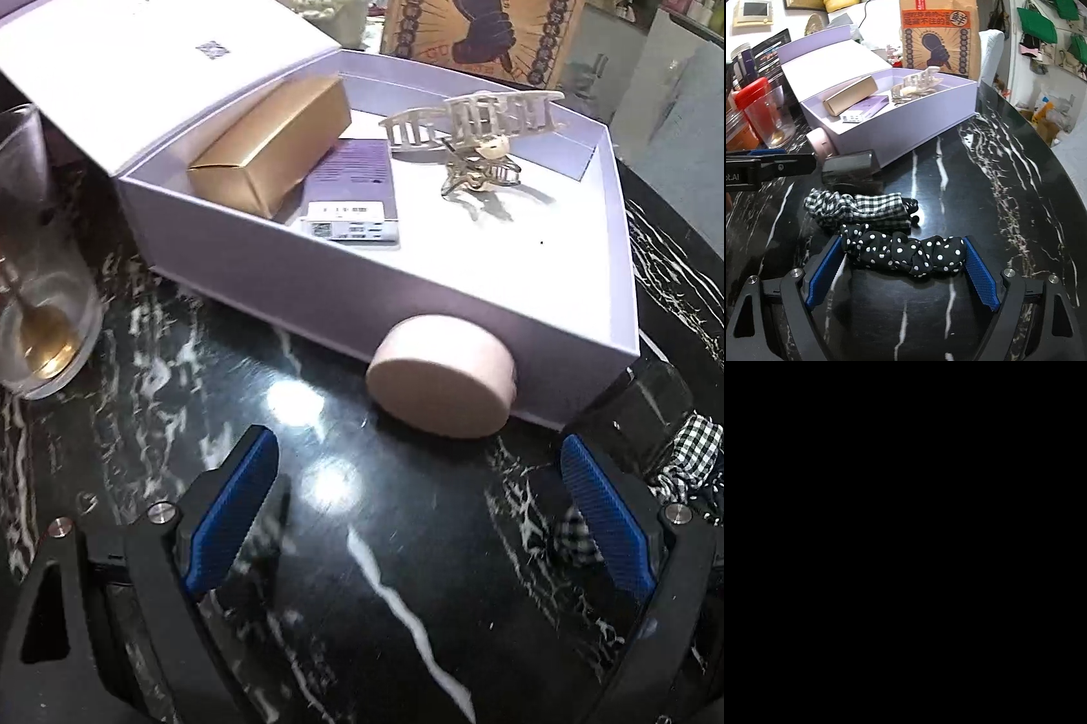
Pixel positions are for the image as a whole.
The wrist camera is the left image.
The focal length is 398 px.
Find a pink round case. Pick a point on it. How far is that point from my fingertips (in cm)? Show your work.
Where the fingertips would meet: pixel (415, 424), depth: about 13.1 cm
Pink round case: pixel (441, 376), depth: about 11.7 cm
Ahead = object depth - fingertip depth = 11.7 - 13.1 = -1.4 cm
Right of the fingertips: about 0.8 cm
Down from the fingertips: about -1.9 cm
Total distance = sqrt(ahead^2 + right^2 + down^2) = sqrt((-1.4)^2 + 0.8^2 + (-1.9)^2) = 2.5 cm
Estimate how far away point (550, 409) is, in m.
0.152
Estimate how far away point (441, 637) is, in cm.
10.3
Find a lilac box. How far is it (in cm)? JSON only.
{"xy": [289, 266], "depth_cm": 13.8}
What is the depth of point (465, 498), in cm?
13.6
